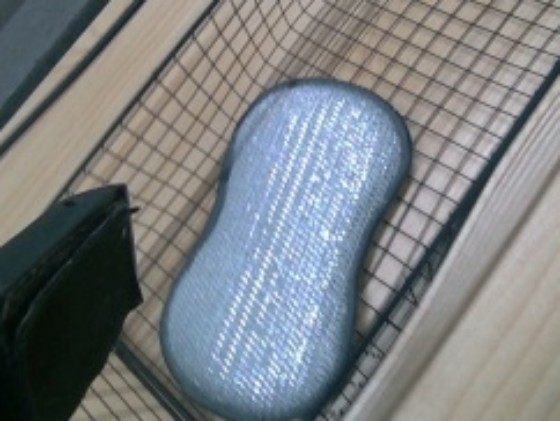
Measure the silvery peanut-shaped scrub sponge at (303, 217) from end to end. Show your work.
Physical size: about 17.4 cm
Edges: (224, 418), (356, 87)
Size in the image = sqrt((356 - 224)^2 + (418 - 87)^2) = 356 px
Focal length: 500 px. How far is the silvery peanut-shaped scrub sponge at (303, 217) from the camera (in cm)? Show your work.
Distance from the camera = focal length * physical size / size in the image = 500 * 17.4 / 356 = 24.4 cm
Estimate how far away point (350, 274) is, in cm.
23.6
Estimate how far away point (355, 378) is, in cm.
23.1
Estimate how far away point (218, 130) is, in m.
0.314
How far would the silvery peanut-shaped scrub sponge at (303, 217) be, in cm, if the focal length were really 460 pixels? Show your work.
Distance from the camera = focal length * physical size / size in the image = 460 * 17.4 / 356 = 22.5 cm
